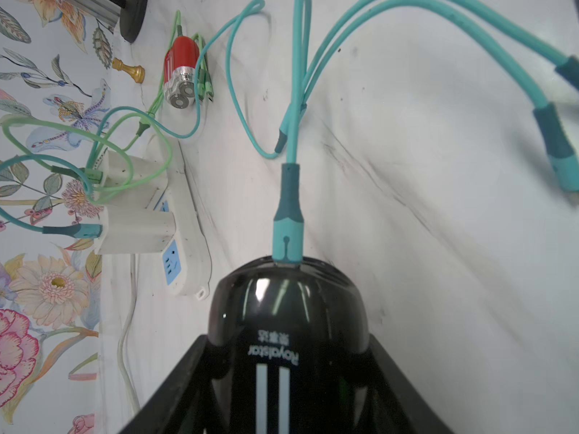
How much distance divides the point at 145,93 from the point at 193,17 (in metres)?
0.17

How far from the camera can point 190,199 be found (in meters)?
0.28

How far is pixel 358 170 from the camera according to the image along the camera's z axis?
0.495 feet

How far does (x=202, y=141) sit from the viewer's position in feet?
0.92

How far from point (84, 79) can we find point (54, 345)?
0.56 metres

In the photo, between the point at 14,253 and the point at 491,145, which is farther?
the point at 14,253

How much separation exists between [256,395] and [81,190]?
0.68 m

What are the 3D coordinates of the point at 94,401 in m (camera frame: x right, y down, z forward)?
(-0.402, 0.357, 0.507)

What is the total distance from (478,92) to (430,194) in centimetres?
4.8

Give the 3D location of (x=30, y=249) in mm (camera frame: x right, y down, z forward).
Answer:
(-505, 58, 472)

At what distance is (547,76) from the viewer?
0.324ft

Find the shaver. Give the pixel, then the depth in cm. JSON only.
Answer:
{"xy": [288, 311], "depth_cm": 6.9}

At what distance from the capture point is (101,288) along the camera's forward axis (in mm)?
502

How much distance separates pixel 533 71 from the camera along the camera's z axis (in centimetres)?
10.1

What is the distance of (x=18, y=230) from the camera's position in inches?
18.31

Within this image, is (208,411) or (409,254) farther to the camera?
(409,254)

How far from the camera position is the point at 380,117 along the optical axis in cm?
14.3

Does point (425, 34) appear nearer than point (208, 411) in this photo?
No
